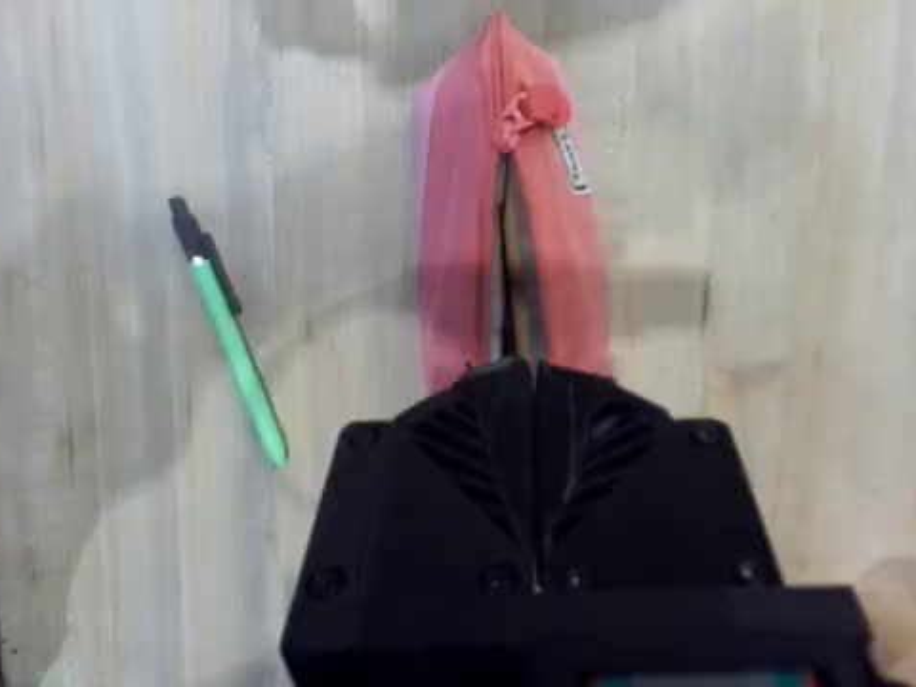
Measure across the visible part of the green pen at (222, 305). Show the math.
Physical size ≈ 14.5 cm
Edges: (180, 199), (286, 463)
Apparent size = √((286 - 180)² + (463 - 199)²) = 284 px
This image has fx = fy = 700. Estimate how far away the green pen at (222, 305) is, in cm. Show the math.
Depth = focal length · physical size / apparent size = 700 · 14.5 / 284 = 35.7 cm
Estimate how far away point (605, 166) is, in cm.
36.3
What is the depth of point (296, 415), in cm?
37.1
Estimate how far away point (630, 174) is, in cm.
36.4
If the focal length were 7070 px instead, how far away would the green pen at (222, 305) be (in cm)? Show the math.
Depth = focal length · physical size / apparent size = 7070 · 14.5 / 284 = 361.0 cm
